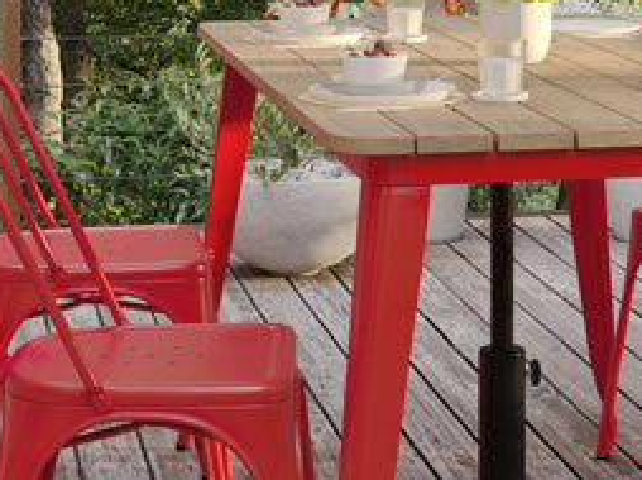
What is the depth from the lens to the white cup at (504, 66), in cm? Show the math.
Edges: (501, 42), (501, 102)
Actual size across the view ≈ 8.3 cm
Size in the image = 102 - 42 = 60 px
Focal length ≈ 2100 px
Depth = focal length * actual size / size in the image = 2100 * 8.3 / 60 = 290.5 cm
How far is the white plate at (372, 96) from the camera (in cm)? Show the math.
Edges: (307, 93), (454, 94)
Actual size across the view ≈ 20.1 cm
Size in the image = sqrt((454 - 307)^2 + (94 - 93)^2) = 147 px
Depth = focal length * actual size / size in the image = 2100 * 20.1 / 147 = 287.1 cm
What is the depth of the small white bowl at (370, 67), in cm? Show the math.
Edges: (342, 68), (405, 71)
Actual size across the view ≈ 8.8 cm
Size in the image = sqrt((405 - 342)^2 + (71 - 68)^2) = 63 px
Depth = focal length * actual size / size in the image = 2100 * 8.8 / 63 = 293.3 cm
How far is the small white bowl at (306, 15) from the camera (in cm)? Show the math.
Edges: (274, 18), (330, 15)
Actual size across the view ≈ 10.0 cm
Size in the image = sqrt((330 - 274)^2 + (18 - 15)^2) = 56 px
Depth = focal length * actual size / size in the image = 2100 * 10.0 / 56 = 375.0 cm
